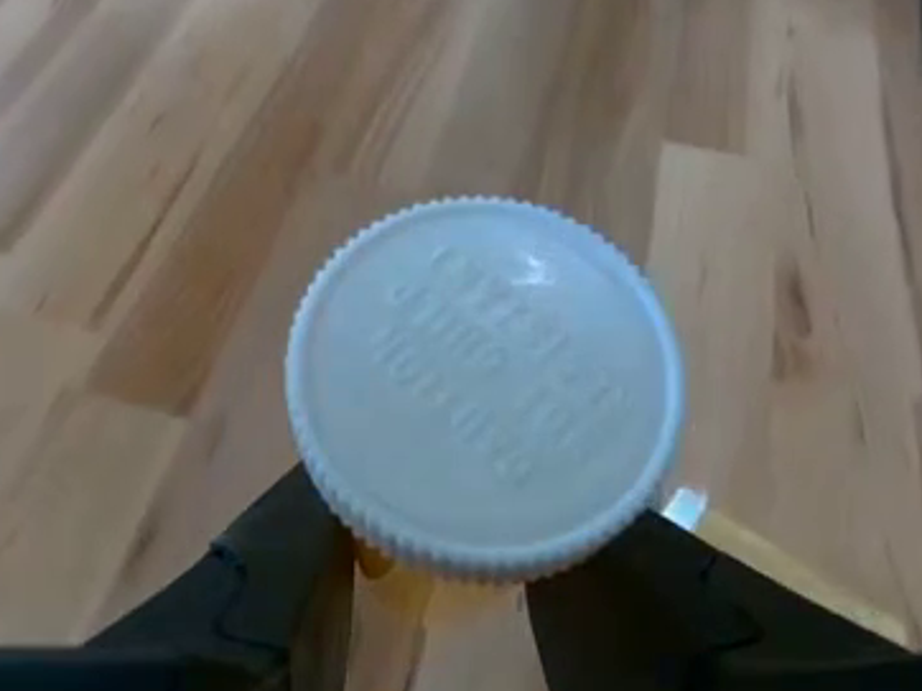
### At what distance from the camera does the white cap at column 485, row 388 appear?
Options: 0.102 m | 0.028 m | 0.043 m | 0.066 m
0.066 m

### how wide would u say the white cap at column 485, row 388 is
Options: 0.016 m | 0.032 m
0.032 m

